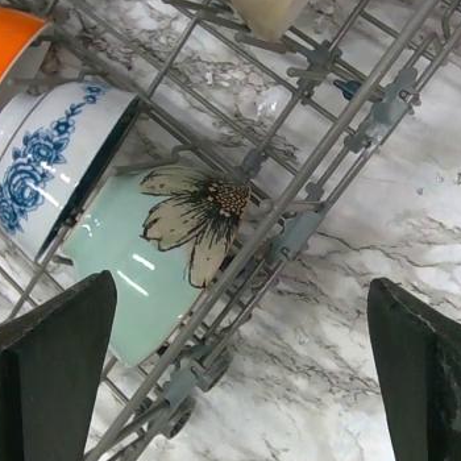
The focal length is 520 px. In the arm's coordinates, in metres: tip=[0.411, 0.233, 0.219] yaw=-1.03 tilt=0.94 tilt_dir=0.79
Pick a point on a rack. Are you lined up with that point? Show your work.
Rack: at (314, 73)
Going straight down, the gripper lands at: (353, 259)
Offset right in the image ≈ -0.012 m
Offset up in the image ≈ 0.111 m
Image right, in the arm's axes = (cos(yaw), sin(yaw)) = (cos(-1.03), sin(-1.03)) = (0.515, -0.857)
Image up, in the arm's axes = (-sin(yaw), cos(yaw)) = (0.857, 0.515)
Move = offset right * image right + offset up * image up = -0.012 * (0.515, -0.857) + 0.111 * (0.857, 0.515) = (0.089, 0.067) m
Target = tip + move = (0.411, 0.233) + (0.089, 0.067) = (0.500, 0.300) m
Distance to move = sqrt(0.089^2 + 0.067^2) = 0.111 m
Lined up (within 0.02 m)? 0.111 >= 0.02, so no
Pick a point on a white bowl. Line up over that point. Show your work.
White bowl: at (50, 142)
Going straight down, the gripper lands at: (353, 259)
Offset right in the image ≈ -0.130 m
Offset up in the image ≈ 0.065 m
Image right, in the arm's axes = (cos(yaw), sin(yaw)) = (cos(-1.03), sin(-1.03)) = (0.515, -0.857)
Image up, in the arm's axes = (-sin(yaw), cos(yaw)) = (0.857, 0.515)
Move = offset right * image right + offset up * image up = -0.130 * (0.515, -0.857) + 0.065 * (0.857, 0.515) = (-0.011, 0.145) m
Target = tip + move = (0.411, 0.233) + (-0.011, 0.145) = (0.400, 0.378) m
Distance to move = sqrt((-0.011)^2 + 0.145^2) = 0.145 m
Lined up already (within 0.02 m)? 0.145 >= 0.02, so no
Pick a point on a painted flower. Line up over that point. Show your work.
Painted flower: at (199, 217)
Going straight down, the gripper lands at: (353, 259)
Offset right in the image ≈ -0.051 m
Offset up in the image ≈ 0.025 m
Image right, in the arm's axes = (cos(yaw), sin(yaw)) = (cos(-1.03), sin(-1.03)) = (0.515, -0.857)
Image up, in the arm's axes = (-sin(yaw), cos(yaw)) = (0.857, 0.515)
Move = offset right * image right + offset up * image up = -0.051 * (0.515, -0.857) + 0.025 * (0.857, 0.515) = (-0.005, 0.057) m
Target = tip + move = (0.411, 0.233) + (-0.005, 0.057) = (0.406, 0.290) m
Distance to move = sqrt((-0.005)^2 + 0.057^2) = 0.057 m
Lined up already (within 0.02 m)? 0.057 >= 0.02, so no
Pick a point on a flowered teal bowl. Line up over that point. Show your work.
Flowered teal bowl: at (162, 225)
Going straight down, the gripper lands at: (353, 259)
Offset right in the image ≈ -0.066 m
Offset up in the image ≈ 0.021 m
Image right, in the arm's axes = (cos(yaw), sin(yaw)) = (cos(-1.03), sin(-1.03)) = (0.515, -0.857)
Image up, in the arm's axes = (-sin(yaw), cos(yaw)) = (0.857, 0.515)
Move = offset right * image right + offset up * image up = -0.066 * (0.515, -0.857) + 0.021 * (0.857, 0.515) = (-0.016, 0.067) m
Target = tip + move = (0.411, 0.233) + (-0.016, 0.067) = (0.395, 0.300) m
Distance to move = sqrt((-0.016)^2 + 0.067^2) = 0.069 m
Lined up already (within 0.02 m)? 0.069 >= 0.02, so no
